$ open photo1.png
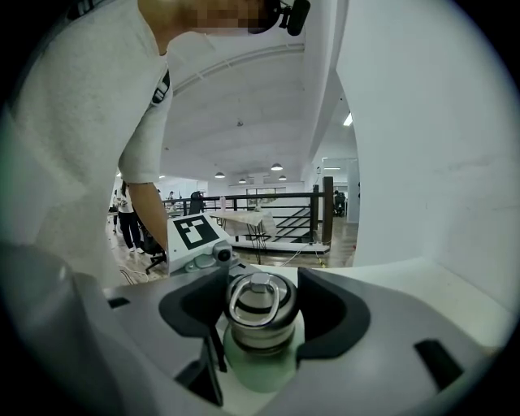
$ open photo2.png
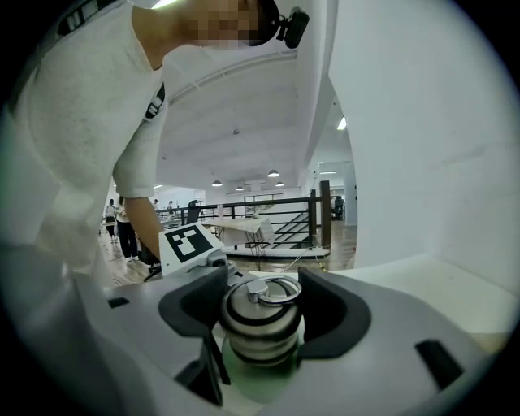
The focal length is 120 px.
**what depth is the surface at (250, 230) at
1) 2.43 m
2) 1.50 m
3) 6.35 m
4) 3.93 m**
2)

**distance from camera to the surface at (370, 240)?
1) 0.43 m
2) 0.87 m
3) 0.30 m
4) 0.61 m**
4)

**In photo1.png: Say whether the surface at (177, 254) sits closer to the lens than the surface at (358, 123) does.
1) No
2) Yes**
2)

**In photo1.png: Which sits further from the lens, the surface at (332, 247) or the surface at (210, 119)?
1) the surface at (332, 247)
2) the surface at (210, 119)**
2)

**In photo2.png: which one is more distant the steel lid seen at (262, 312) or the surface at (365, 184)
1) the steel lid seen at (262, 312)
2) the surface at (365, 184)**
2)

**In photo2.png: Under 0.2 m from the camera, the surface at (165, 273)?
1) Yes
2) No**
1)

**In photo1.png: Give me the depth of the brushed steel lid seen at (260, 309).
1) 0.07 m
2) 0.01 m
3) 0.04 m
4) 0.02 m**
1)

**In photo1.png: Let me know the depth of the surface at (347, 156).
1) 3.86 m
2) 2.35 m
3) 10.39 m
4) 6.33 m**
1)

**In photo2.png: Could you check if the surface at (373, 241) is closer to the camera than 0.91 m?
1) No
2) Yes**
2)

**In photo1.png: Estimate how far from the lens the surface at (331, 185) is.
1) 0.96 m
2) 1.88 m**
2)

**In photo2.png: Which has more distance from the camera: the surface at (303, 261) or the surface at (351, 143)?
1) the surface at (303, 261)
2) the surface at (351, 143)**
1)

